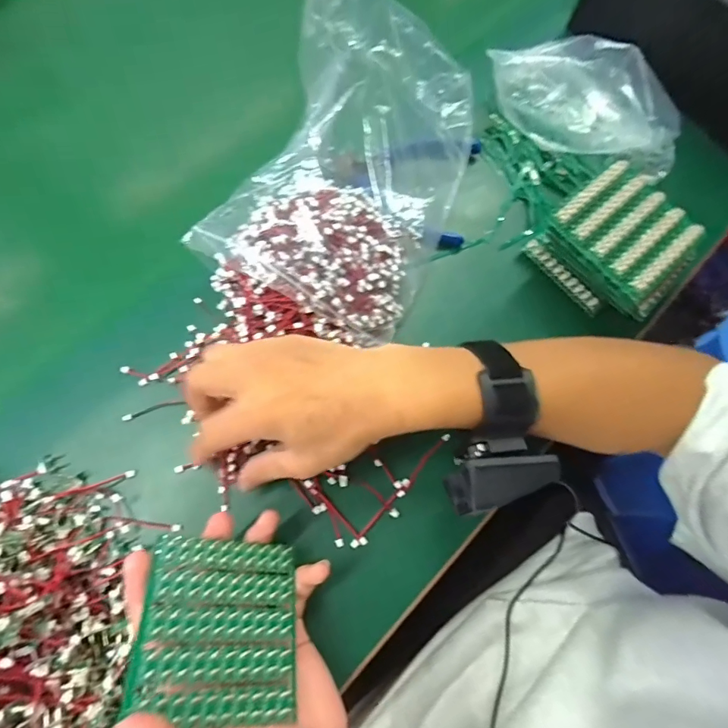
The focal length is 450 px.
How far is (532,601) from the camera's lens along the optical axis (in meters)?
0.407

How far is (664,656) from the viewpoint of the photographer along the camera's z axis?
29.8 centimetres

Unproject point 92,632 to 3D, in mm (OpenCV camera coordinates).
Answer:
(-165, 163, 271)

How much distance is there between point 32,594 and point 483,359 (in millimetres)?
297

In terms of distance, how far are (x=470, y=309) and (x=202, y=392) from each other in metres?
0.234

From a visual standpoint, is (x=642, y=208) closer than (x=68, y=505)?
No

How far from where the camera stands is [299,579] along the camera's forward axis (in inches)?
10.57

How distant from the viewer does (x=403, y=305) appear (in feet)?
1.146

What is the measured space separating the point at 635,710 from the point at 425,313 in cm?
31.8

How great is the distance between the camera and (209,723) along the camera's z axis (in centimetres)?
20.9

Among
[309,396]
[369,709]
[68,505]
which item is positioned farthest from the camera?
[369,709]

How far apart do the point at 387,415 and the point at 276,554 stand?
11.5cm

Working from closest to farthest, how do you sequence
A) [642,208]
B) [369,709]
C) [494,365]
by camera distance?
[494,365], [642,208], [369,709]

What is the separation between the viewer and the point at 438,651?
401 millimetres

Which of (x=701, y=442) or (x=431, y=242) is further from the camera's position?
(x=431, y=242)

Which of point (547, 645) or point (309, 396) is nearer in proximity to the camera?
point (309, 396)

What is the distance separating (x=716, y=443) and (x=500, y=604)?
24.0 centimetres

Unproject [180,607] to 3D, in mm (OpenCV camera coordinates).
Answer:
(-96, 127, 233)

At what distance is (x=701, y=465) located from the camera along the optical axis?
25.8 centimetres

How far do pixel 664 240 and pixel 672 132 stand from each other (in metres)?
0.151

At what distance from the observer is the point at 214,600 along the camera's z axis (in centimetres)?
24.3

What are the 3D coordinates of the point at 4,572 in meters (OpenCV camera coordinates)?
(-0.206, 0.119, 0.256)

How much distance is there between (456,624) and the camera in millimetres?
406
